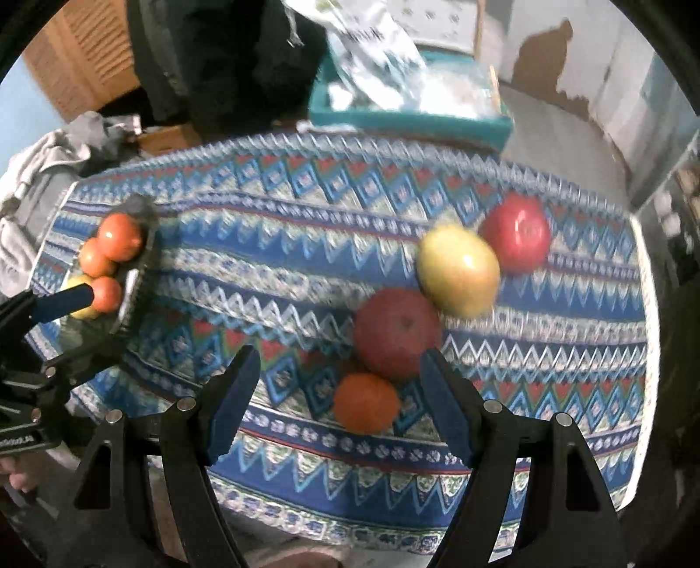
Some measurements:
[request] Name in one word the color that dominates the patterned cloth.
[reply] Blue
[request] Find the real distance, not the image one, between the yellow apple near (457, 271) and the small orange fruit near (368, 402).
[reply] It comes to 0.111 meters.
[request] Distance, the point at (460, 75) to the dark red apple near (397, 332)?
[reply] They're about 0.437 meters apart.
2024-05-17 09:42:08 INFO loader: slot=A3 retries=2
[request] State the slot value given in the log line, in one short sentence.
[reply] The slot value is A3.
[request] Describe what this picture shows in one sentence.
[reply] A gripper's two dark fingers reach over a blue patterned cloth with several pieces of fruit on it, while a dish holding more fruit sits at the left.
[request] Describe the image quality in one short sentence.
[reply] The image is a little soft and grainy, with dark, rounded corners.
